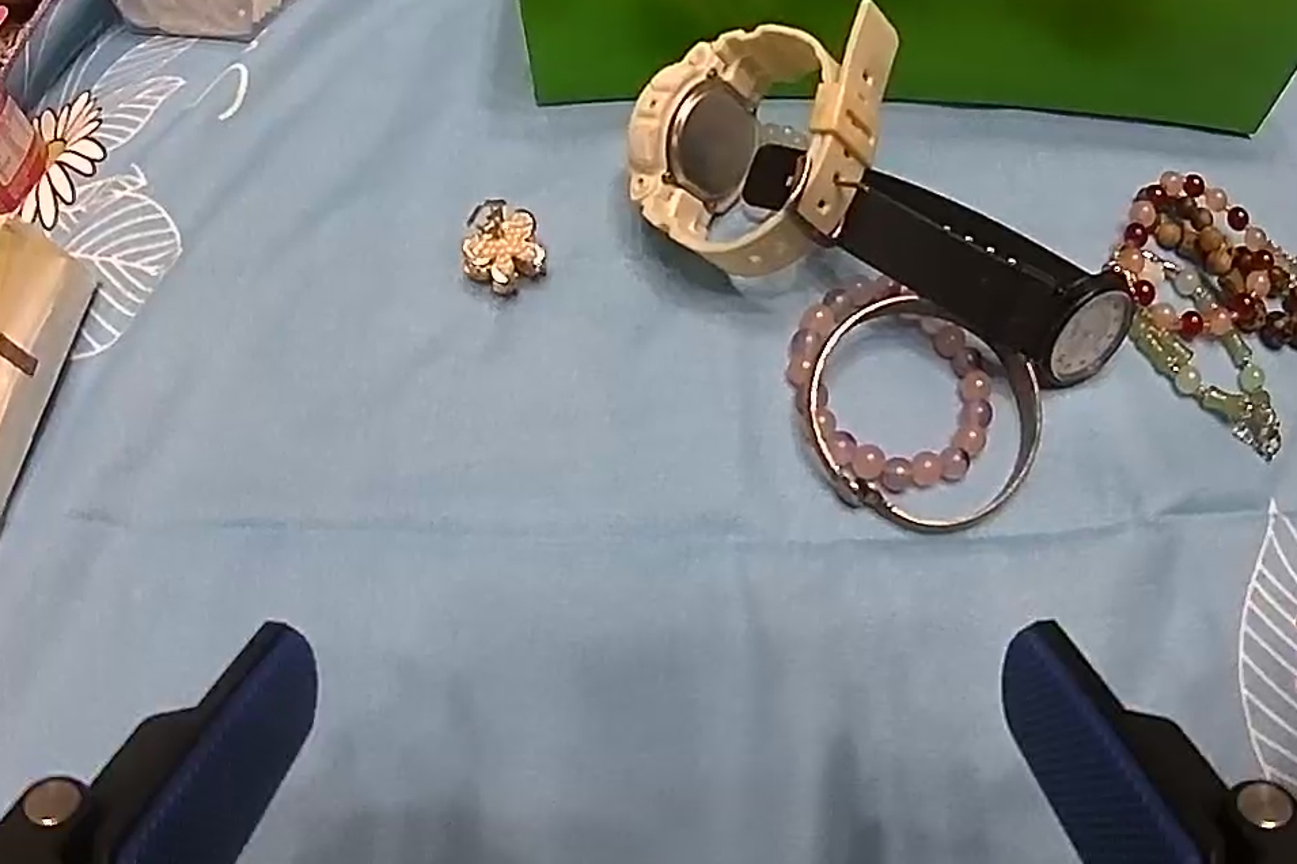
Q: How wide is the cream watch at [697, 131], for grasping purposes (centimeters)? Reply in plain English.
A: The cream watch at [697, 131] is roughly 6.5 centimetres across.
